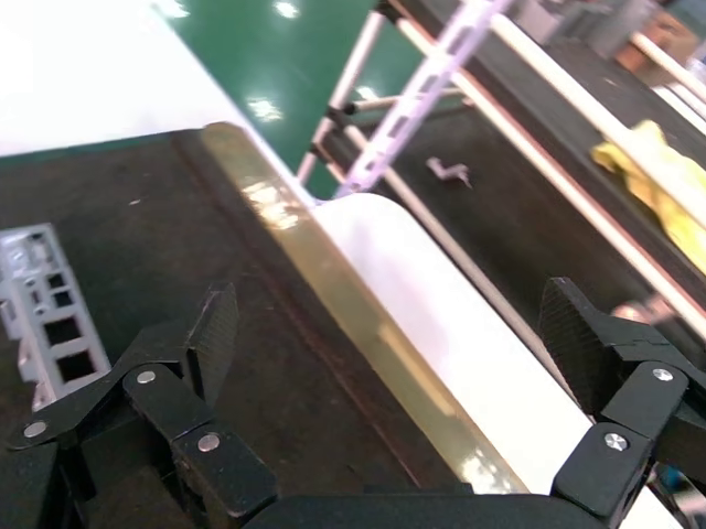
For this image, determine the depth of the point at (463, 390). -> 40.7 cm
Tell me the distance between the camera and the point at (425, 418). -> 32.1 cm
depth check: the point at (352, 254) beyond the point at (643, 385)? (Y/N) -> Y
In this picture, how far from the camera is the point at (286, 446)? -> 27.2 cm
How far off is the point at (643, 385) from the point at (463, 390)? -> 32.0 cm
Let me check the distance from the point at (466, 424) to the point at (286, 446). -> 13.1 cm
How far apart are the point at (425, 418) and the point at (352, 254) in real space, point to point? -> 16.1 cm
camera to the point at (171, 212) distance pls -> 32.9 cm
